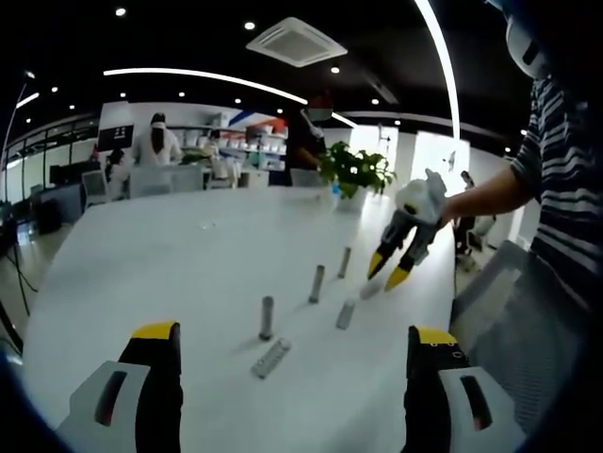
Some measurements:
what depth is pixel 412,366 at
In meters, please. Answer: 0.069
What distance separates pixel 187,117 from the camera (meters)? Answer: 3.761
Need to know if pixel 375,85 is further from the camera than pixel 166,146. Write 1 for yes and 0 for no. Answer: 1
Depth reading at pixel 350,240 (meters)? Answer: 0.552
